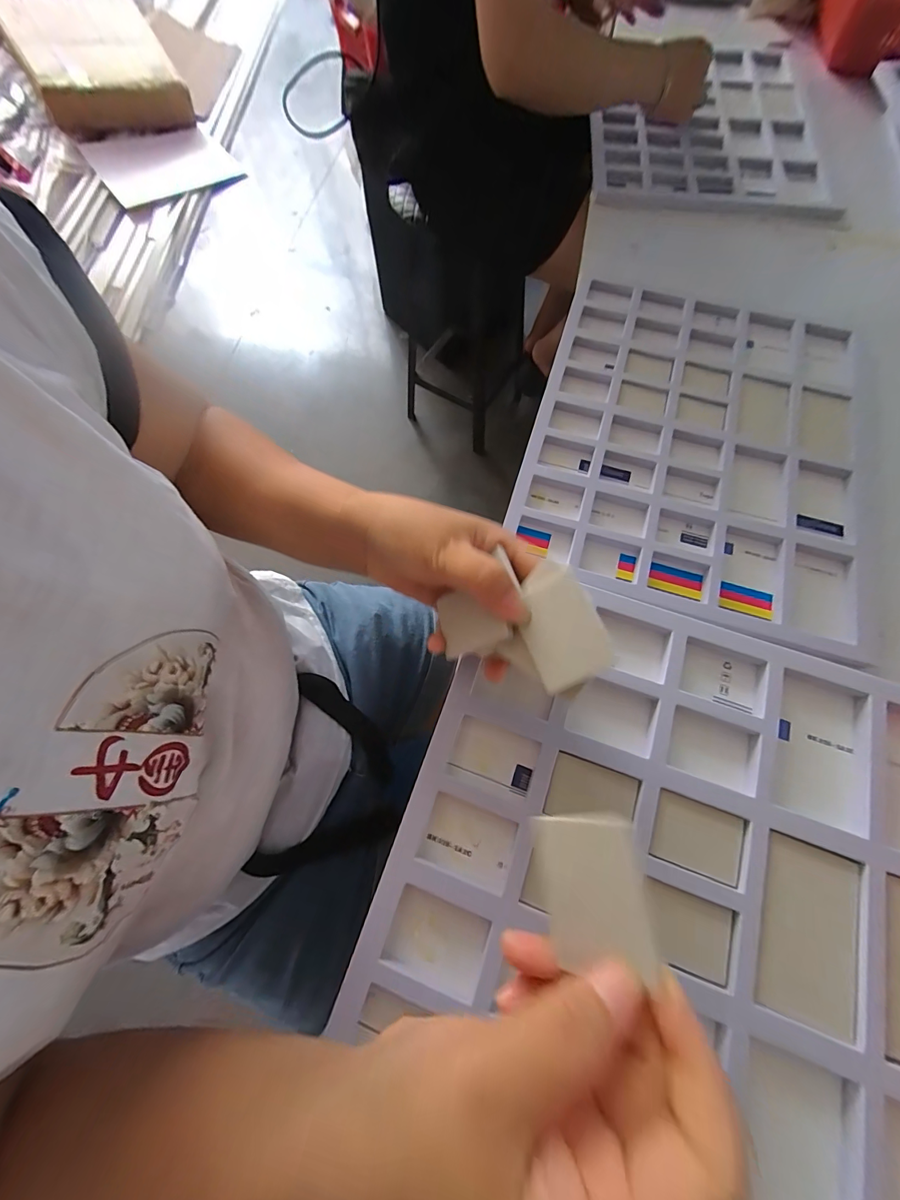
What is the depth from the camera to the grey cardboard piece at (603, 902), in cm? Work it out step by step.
Opposite edges: (612, 816), (650, 991)
Real size across the view ~ 6.7 cm
Apparent size = sqrt((650 - 612)**2 + (991 - 816)**2) = 179 px
Focal length ~ 410 px
Depth = focal length * real size / apparent size = 410 * 6.7 / 179 = 15.3 cm
